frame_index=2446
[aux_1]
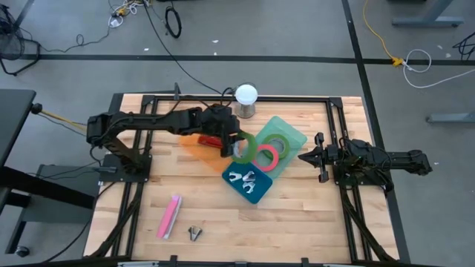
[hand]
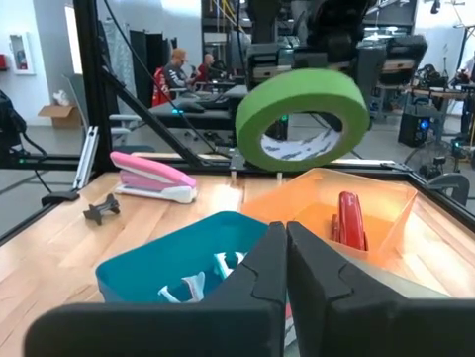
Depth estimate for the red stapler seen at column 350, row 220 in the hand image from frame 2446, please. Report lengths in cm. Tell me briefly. Maybe 43.5 centimetres.
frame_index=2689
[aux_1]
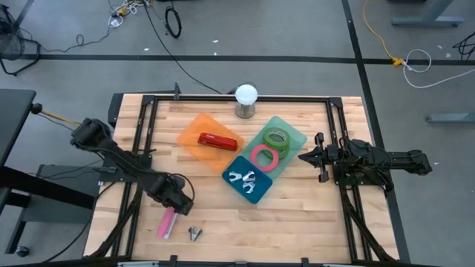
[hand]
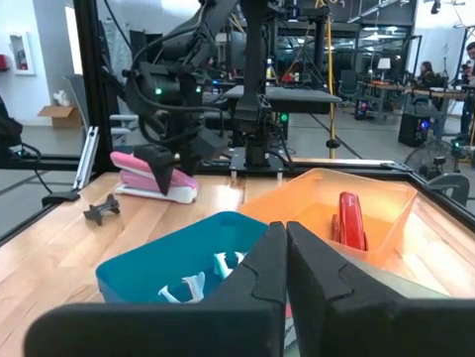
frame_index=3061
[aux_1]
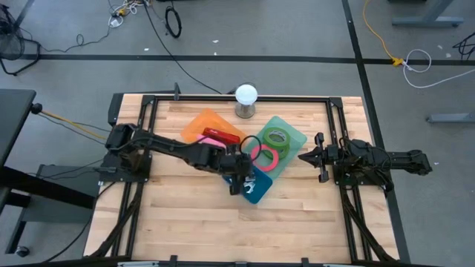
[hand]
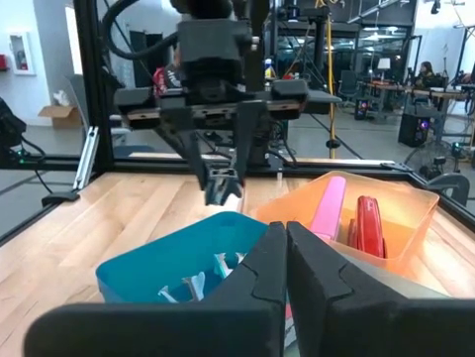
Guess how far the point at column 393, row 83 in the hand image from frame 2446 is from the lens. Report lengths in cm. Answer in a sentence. The depth is 33.1 centimetres.
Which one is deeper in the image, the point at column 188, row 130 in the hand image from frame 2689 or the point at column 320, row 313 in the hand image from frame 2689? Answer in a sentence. It would be the point at column 188, row 130 in the hand image from frame 2689.
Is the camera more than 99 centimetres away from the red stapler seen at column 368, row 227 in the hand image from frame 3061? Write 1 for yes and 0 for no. 0
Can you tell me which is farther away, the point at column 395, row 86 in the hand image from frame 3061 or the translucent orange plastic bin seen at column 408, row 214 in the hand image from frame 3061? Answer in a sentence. The point at column 395, row 86 in the hand image from frame 3061 is the farther one.
